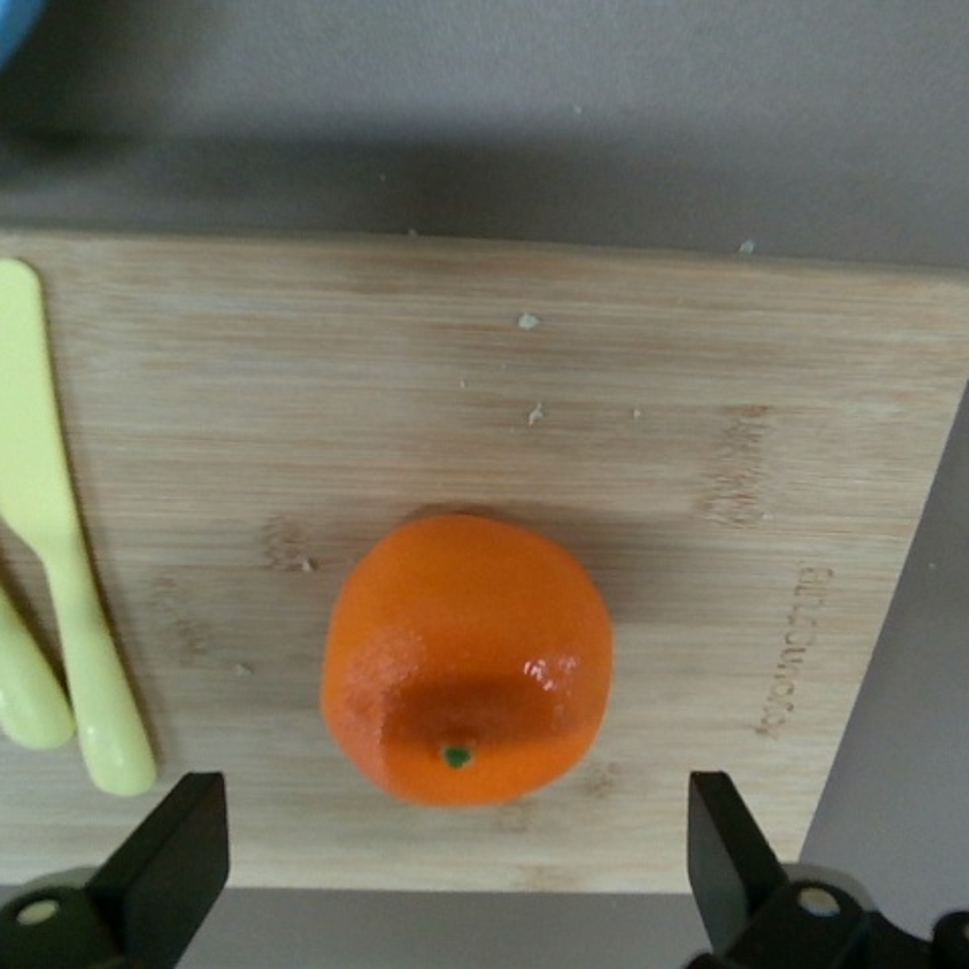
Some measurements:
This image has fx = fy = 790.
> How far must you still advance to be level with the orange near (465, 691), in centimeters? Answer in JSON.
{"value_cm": 1.4}
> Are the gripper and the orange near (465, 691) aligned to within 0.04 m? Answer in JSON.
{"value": true}
